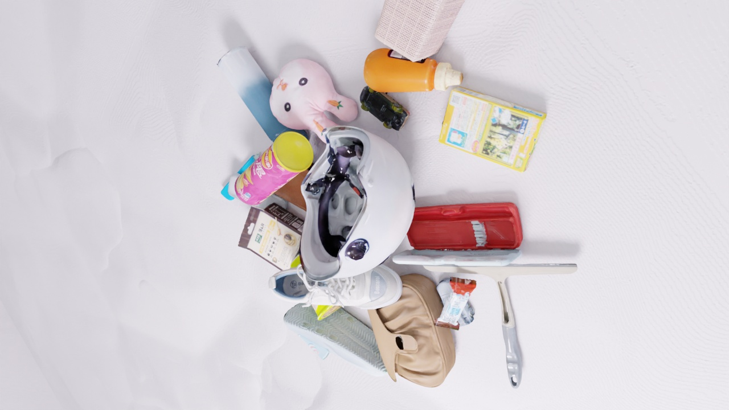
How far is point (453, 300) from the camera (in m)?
0.853
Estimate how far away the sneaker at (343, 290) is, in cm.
92.1
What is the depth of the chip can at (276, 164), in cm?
94.6
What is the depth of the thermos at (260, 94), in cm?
96.9
